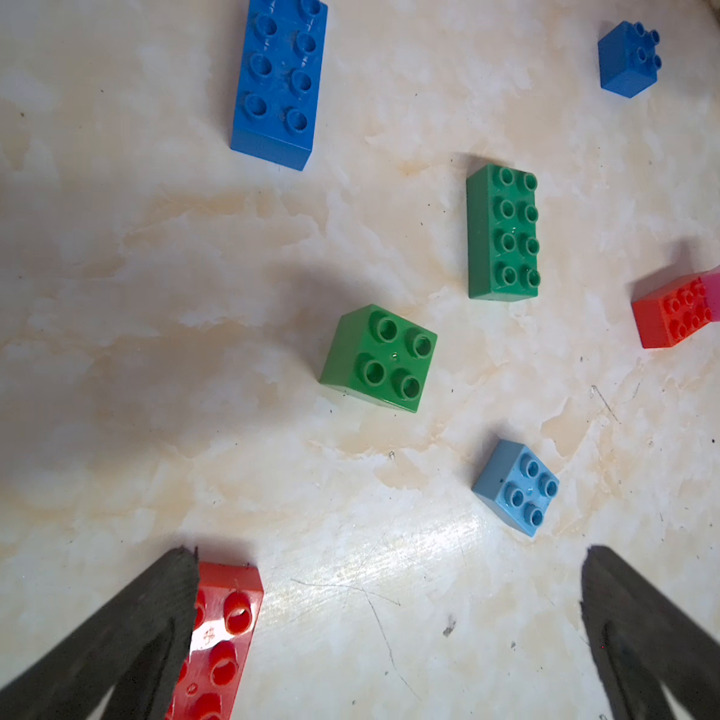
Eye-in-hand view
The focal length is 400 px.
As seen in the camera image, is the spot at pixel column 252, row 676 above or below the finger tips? below
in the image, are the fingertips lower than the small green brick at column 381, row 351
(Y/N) Y
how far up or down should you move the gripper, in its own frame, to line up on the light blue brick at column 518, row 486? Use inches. 2.3in down
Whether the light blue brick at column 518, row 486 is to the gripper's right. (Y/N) Y
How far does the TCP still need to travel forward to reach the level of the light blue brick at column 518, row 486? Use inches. 3.4in
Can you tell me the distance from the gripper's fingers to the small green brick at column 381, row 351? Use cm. 7.6cm
